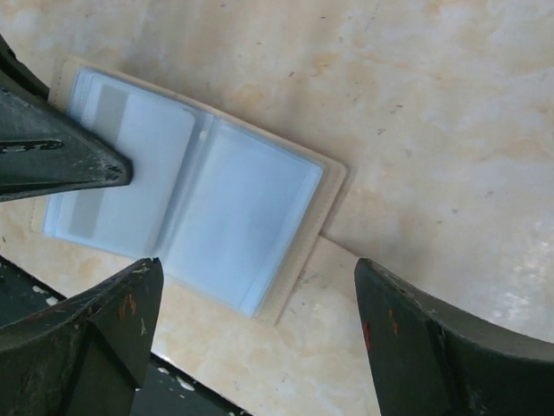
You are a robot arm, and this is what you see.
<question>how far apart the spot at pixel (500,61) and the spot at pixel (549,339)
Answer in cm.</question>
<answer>13.3 cm</answer>
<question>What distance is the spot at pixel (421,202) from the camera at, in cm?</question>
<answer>19.9 cm</answer>
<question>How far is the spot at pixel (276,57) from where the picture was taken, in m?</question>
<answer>0.224 m</answer>
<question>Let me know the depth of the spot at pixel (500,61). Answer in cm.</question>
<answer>18.6 cm</answer>
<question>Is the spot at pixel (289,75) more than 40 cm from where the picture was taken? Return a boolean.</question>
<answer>false</answer>
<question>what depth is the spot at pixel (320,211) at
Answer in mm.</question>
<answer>216 mm</answer>
